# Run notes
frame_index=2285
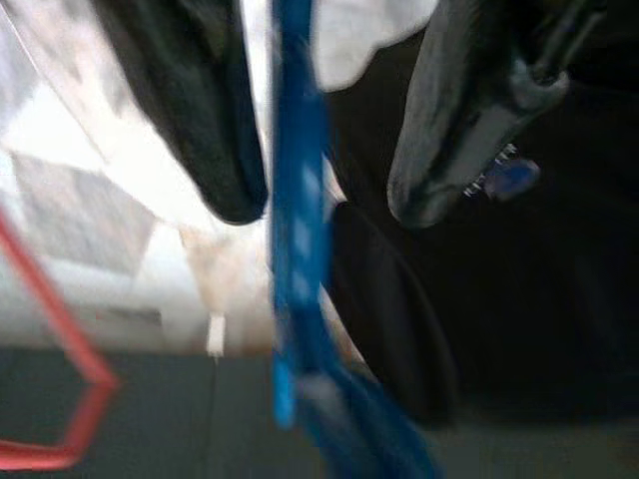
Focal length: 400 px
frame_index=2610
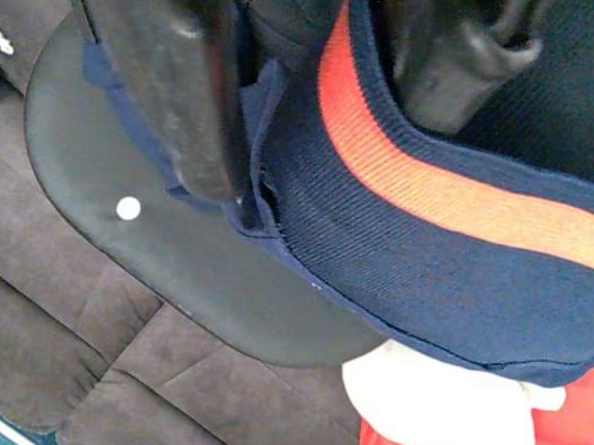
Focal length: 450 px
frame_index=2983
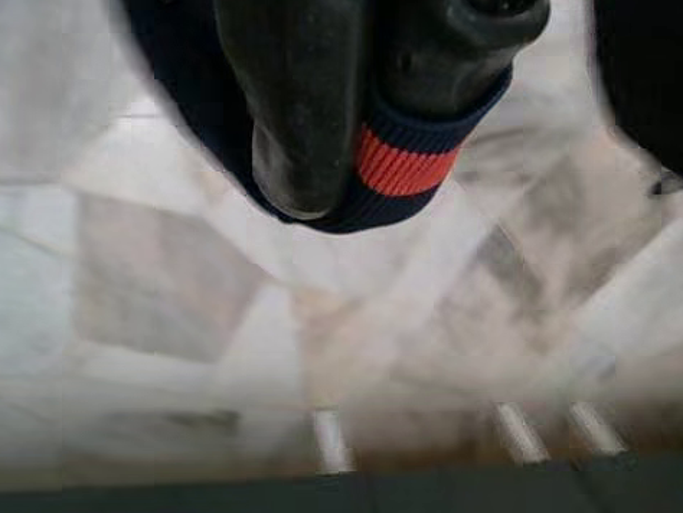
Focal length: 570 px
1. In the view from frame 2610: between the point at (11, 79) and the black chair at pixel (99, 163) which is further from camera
The point at (11, 79).
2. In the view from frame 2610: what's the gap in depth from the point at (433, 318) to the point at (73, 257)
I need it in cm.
About 68 cm.
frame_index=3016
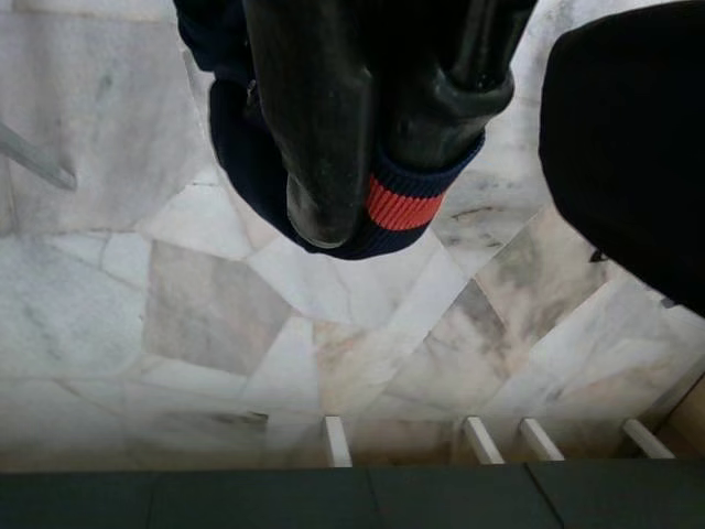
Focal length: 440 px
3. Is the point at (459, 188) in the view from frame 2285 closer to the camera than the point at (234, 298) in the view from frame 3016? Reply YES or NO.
YES.
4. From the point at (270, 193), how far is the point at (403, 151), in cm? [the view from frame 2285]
About 3 cm.
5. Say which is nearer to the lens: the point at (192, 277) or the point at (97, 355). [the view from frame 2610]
The point at (192, 277).
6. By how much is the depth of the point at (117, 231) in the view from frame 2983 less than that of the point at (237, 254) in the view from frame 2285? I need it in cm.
19 cm.
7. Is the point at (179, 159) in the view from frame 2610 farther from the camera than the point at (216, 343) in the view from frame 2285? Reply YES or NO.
NO.
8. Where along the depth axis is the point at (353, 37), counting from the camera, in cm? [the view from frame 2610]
About 7 cm.
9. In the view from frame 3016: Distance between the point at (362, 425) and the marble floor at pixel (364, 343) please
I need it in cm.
About 27 cm.
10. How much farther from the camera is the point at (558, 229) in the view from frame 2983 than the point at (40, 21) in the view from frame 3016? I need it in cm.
43 cm.
